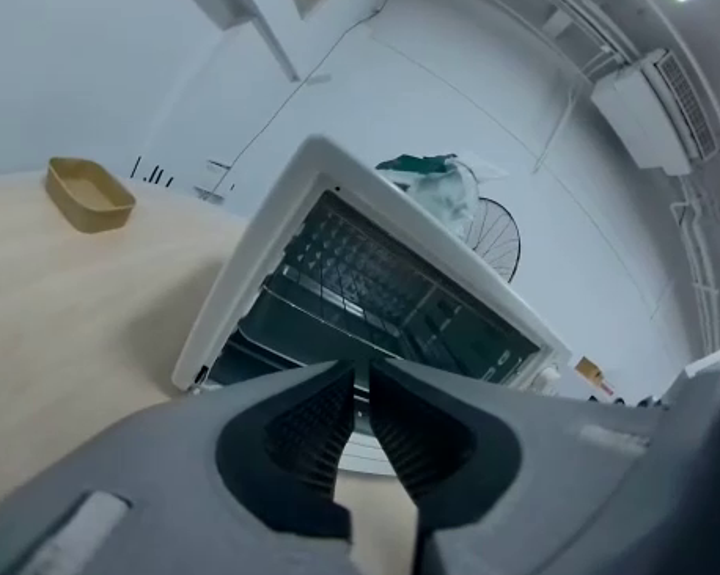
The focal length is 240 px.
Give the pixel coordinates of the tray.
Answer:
(282, 335)

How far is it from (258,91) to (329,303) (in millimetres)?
1493

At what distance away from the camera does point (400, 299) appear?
1.582ft

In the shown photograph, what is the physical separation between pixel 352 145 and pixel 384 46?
33.16 inches

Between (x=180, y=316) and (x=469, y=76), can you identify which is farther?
(x=469, y=76)

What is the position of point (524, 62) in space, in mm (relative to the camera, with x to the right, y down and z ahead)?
(1329, -1731, 1118)

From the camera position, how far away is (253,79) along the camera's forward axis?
0.988 meters

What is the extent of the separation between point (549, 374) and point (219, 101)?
1.653 metres

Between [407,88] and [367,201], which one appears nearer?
[367,201]

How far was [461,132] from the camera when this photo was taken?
1.369 meters

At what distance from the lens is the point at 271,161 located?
1425mm

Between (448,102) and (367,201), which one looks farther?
(448,102)

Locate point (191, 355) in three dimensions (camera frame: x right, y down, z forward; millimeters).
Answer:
(-139, 61, 176)

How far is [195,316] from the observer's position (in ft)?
0.959

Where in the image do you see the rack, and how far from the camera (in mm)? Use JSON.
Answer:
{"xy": [381, 277], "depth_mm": 455}

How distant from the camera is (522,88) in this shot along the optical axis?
1209 mm

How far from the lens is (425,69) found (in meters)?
1.230

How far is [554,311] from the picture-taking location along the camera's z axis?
1.756 metres

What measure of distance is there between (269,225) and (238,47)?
4.585 feet
